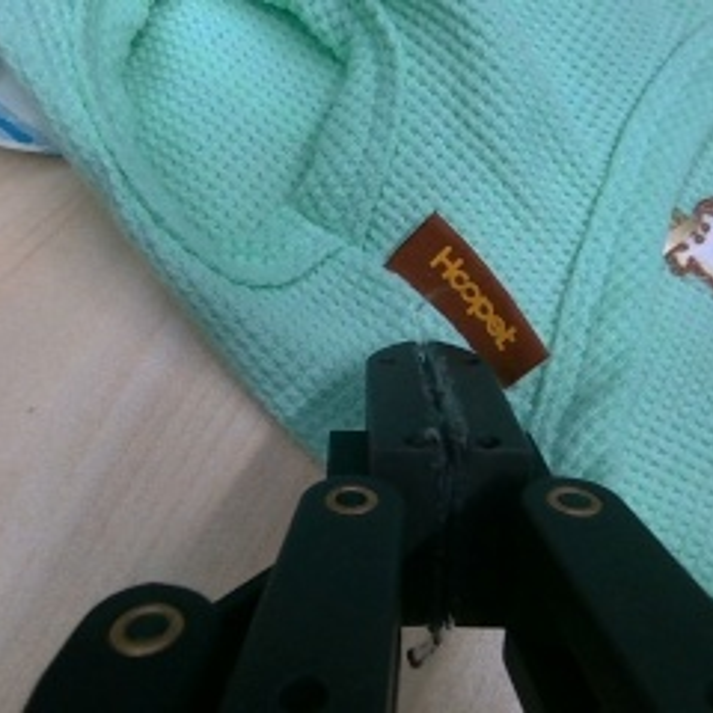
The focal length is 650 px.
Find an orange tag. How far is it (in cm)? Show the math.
Pixel: (438, 262)
Edge pixels: (412, 239), (534, 364)
Size in pixels = √((534 − 412)² + (364 − 239)²) = 175 px
Actual size ≈ 3.0 cm
Depth = focal length × actual size ÷ size in pixels = 650 × 3.0 ÷ 175 = 11.1 cm
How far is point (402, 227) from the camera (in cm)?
11.6
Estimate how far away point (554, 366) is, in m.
0.107
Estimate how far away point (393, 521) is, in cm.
6.6
